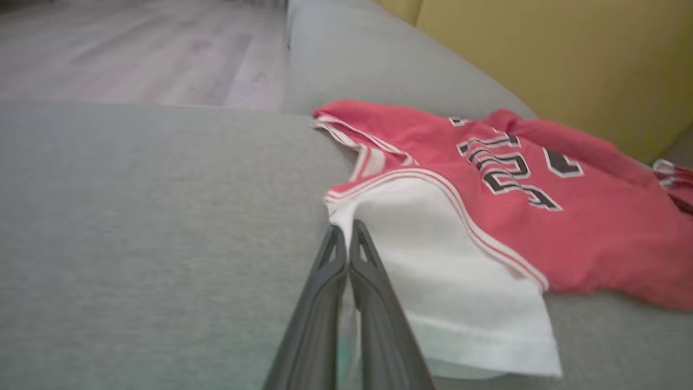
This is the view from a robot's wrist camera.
the point at 184,321 depth from viewpoint: 12cm
the point at 206,88-the point at 593,44 closer to camera: the point at 593,44
distance from camera to the point at 111,36: 139cm
depth reading for the point at 484,235: 16cm
